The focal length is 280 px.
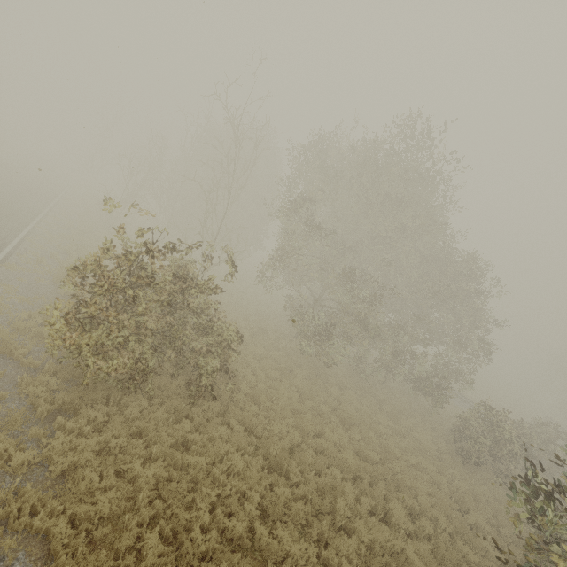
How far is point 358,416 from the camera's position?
48.8 ft

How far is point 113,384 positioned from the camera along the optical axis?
28.7ft

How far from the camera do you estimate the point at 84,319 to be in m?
7.27

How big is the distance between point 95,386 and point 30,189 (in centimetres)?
2780

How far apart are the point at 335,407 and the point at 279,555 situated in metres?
8.85

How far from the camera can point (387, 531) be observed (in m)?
8.61

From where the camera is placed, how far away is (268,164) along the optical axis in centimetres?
3416

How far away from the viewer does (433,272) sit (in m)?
18.8

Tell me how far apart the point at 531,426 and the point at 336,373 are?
654 inches

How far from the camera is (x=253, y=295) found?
28312 millimetres

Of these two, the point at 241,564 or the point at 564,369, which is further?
the point at 564,369

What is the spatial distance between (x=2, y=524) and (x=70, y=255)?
50.9 feet

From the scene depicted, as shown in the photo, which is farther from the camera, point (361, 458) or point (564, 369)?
point (564, 369)

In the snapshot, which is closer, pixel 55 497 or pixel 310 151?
pixel 55 497

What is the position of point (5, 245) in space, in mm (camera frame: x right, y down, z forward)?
(-14029, -1902, 14320)

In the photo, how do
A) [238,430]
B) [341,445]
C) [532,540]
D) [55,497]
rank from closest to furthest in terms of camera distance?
1. [55,497]
2. [532,540]
3. [238,430]
4. [341,445]

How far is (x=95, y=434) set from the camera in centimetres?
722

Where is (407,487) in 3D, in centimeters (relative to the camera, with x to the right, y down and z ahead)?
(498, 817, 1134)

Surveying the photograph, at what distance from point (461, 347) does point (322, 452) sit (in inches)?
557

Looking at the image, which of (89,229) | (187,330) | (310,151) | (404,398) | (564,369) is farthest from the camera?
(564,369)
